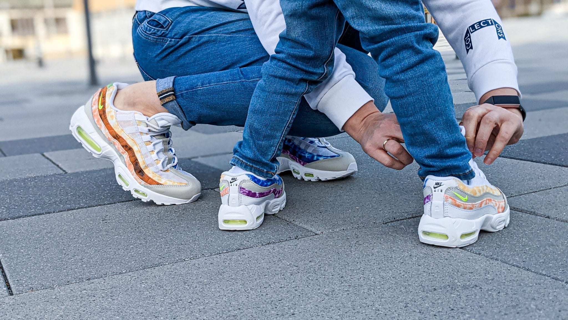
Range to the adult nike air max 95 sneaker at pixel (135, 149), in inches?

approx. 65.3 in

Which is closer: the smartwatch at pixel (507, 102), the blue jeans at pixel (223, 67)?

the smartwatch

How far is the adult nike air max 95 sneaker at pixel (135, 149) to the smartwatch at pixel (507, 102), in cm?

approx. 71.1 cm

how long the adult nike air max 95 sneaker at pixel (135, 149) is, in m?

approx. 0.283 m

